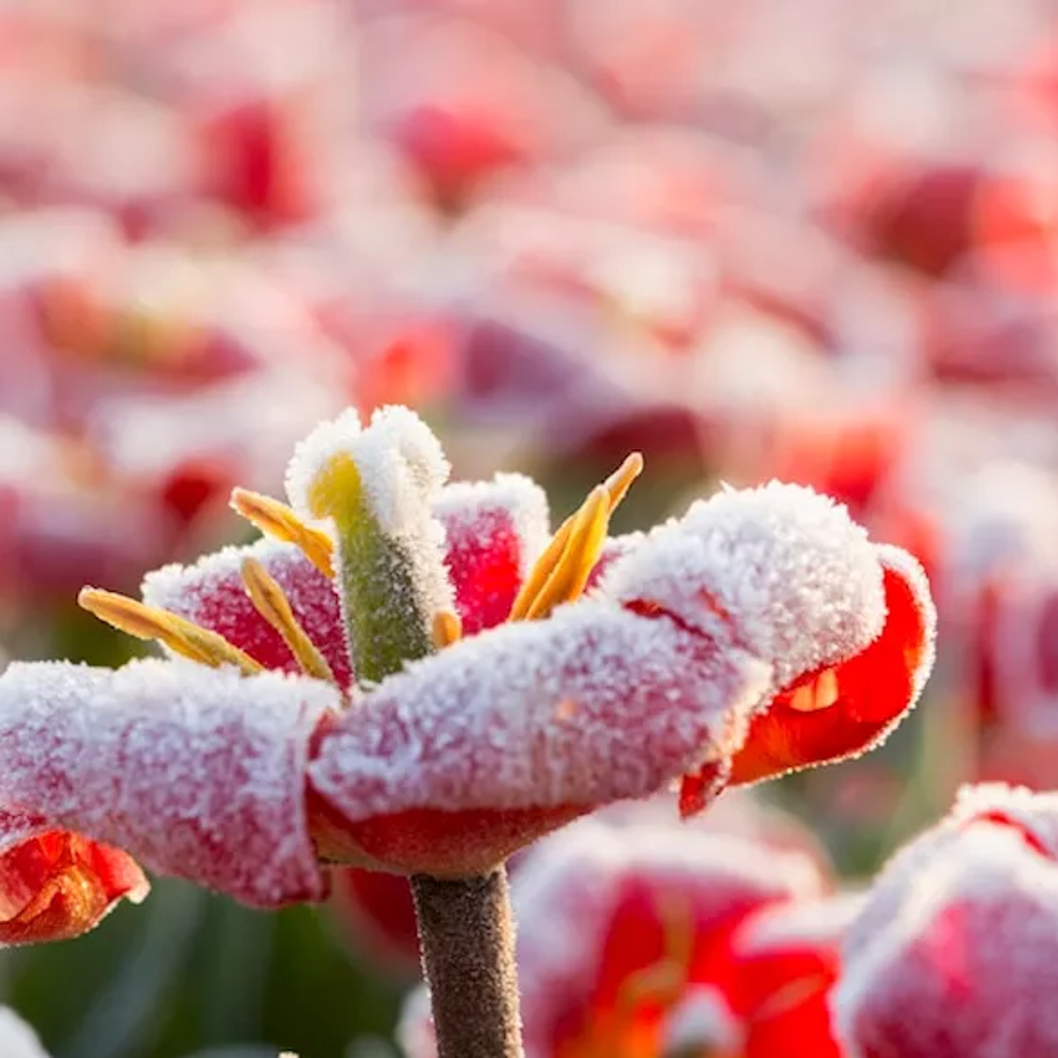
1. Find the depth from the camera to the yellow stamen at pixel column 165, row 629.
around 29.5 cm
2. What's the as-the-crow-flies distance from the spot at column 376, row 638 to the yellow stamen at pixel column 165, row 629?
around 1.8 cm
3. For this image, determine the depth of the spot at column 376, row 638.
around 28.6 cm
